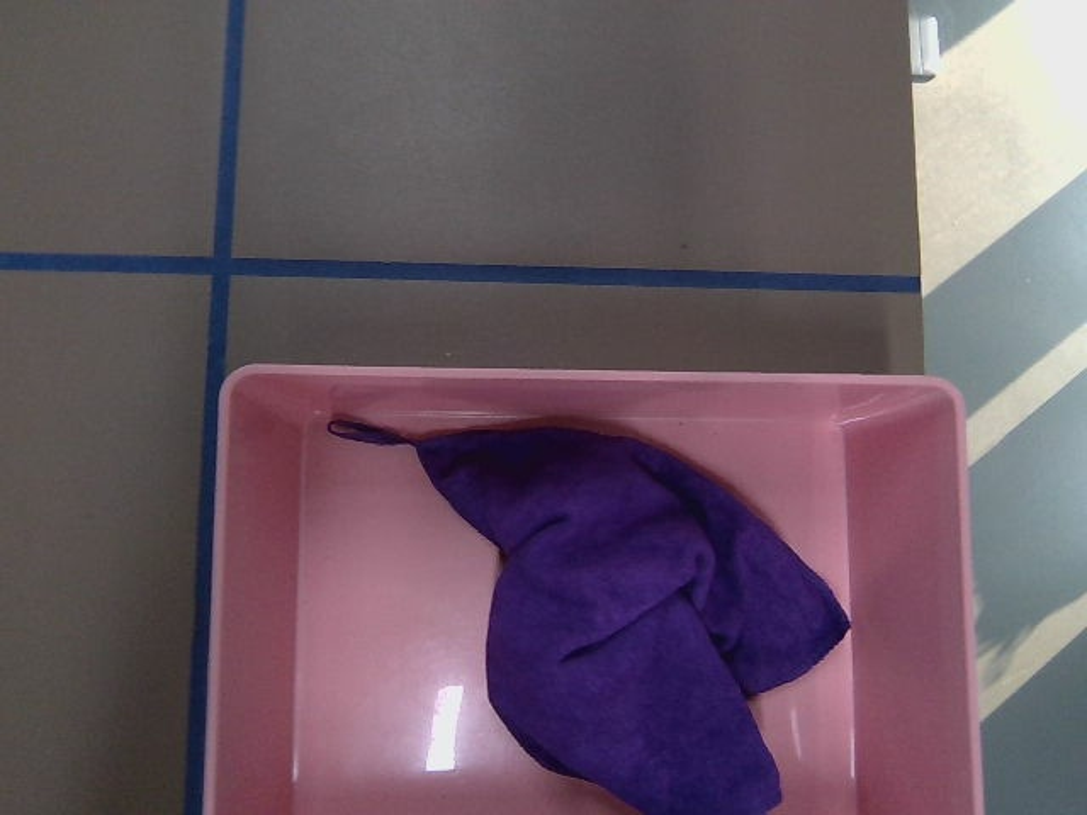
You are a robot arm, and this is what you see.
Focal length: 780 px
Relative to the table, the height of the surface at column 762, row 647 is 17 mm.
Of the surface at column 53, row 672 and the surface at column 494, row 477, the surface at column 494, row 477 is higher.
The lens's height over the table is 438 mm.
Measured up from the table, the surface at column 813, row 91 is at 0 mm.
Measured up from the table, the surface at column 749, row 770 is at 47 mm.
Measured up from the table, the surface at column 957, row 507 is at 96 mm.
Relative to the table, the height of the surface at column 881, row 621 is 30 mm.
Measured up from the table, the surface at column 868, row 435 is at 28 mm.
